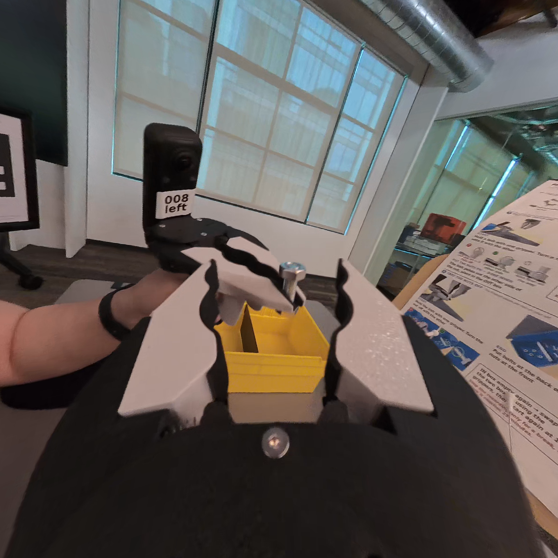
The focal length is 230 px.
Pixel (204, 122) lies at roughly 2.42 meters from the camera.
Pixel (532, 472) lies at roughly 0.25 meters from the camera.
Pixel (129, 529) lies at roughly 0.04 meters from the camera.
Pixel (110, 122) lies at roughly 2.12 meters from the camera.
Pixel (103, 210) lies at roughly 2.37 meters from the camera.
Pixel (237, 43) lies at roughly 2.25 meters from the camera.
